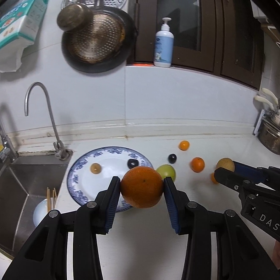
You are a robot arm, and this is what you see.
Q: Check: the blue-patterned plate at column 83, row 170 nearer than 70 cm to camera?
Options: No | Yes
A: Yes
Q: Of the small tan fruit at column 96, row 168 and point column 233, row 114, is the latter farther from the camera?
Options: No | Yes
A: Yes
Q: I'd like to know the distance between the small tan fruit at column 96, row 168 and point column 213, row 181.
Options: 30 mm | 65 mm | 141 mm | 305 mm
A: 305 mm
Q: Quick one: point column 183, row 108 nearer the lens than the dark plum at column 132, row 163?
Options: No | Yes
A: No
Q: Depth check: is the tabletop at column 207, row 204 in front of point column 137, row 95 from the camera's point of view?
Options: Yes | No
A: Yes
